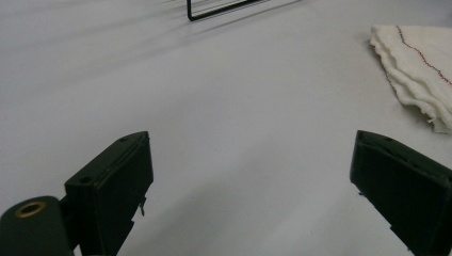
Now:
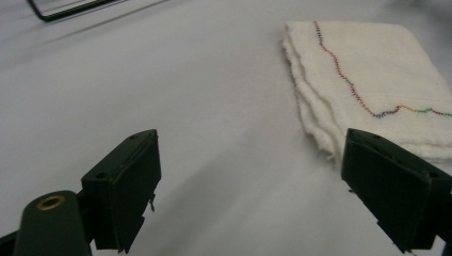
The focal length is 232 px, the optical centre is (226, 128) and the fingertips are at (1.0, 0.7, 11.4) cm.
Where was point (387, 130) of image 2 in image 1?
out of view
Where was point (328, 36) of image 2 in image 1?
[409, 37]
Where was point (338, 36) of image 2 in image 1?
[418, 37]
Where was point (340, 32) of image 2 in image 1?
[419, 34]
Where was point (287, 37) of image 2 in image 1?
[374, 37]
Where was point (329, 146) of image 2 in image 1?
[431, 111]
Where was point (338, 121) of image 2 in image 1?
[435, 94]
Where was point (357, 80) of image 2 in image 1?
[443, 68]
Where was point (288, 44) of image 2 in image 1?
[376, 42]
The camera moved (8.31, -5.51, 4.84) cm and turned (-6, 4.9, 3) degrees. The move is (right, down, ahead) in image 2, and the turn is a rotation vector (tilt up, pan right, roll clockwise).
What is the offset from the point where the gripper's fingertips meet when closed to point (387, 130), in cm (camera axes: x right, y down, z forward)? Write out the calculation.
In image 1: out of view, so can't triangulate
Estimated depth ≈ 16.6 cm
Right of the camera = (x − centre x) × depth ÷ focal length = (387 − 226) × 16.6 ÷ 232 = 11.5 cm
Down from the camera = (y − centre y) × depth ÷ focal length = (130 − 128) × 16.6 ÷ 232 = 0.1 cm
From the fingertips = (right, down, depth) − fingertips = (11.5, 0.1, 16.6) − (1.0, 0.7, 11.4) = (10.5, -0.6, 5.2) cm
If I closed now, would that point be between the fingertips? no
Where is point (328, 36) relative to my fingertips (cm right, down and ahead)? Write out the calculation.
In image 1: (409, 37)
Lens distortion: small
Corrected for the turn = (409, 37) rotated by (6, -4.9, -3) degrees = (381, 5)
Parallax in x = 381 − 328 = 53 px
Pixels from centre = 381 − 226 = 155 px
Depth = (focal length × move right − pixels from centre × move ahead) ÷ parallax = (232 × 8.31 − 155 × 4.84) ÷ 53 = (1927.92 − 750.2) ÷ 53 = 1177.72 ÷ 53 = 22.2 cm
Right of the camera = (x − centre x) × depth ÷ focal length = (328 − 226) × 22.2 ÷ 232 = 9.8 cm
Down from the camera = (y − centre y) × depth ÷ focal length = (36 − 128) × 22.2 ÷ 232 = -8.8 cm
From the fingertips = (right, down, depth) − fingertips = (9.8, -8.8, 22.2) − (1.0, 0.7, 11.4) = (8.8, -9.5, 10.8) cm
If I closed now, would that point be between the fingertips? no
